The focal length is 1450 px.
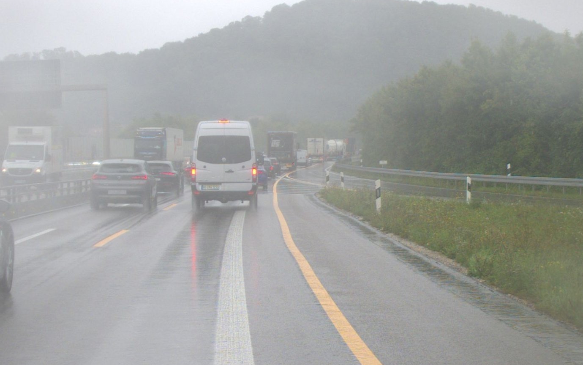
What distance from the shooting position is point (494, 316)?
14086 millimetres

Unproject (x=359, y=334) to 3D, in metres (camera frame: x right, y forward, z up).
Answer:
(0.59, 12.76, -1.33)

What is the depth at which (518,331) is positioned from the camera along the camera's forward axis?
1288 centimetres

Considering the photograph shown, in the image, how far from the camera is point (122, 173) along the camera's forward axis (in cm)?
4204

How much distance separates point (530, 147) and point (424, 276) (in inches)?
2292

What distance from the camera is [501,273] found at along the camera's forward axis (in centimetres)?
1935

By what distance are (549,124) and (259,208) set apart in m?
35.0

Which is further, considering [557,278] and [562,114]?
[562,114]

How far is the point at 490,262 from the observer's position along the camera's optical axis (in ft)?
64.8

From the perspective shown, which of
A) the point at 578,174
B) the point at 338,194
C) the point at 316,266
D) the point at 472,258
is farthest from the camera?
the point at 578,174

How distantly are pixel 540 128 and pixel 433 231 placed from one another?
50.5 meters

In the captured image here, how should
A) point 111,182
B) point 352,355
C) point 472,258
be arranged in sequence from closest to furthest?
point 352,355 < point 472,258 < point 111,182

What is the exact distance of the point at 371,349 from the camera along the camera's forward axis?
1184cm

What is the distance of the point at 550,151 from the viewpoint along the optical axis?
2912 inches

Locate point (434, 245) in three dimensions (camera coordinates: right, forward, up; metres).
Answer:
(2.55, 25.99, -1.11)

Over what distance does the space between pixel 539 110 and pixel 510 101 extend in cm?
227

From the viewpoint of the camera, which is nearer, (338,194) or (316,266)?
(316,266)

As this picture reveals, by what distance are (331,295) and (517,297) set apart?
2.11m

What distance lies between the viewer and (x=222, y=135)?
137ft

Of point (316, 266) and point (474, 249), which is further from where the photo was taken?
point (474, 249)

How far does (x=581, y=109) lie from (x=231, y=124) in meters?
30.6

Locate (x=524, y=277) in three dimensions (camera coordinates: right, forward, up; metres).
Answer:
(2.80, 17.52, -1.14)

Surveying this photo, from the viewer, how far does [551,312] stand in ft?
48.5
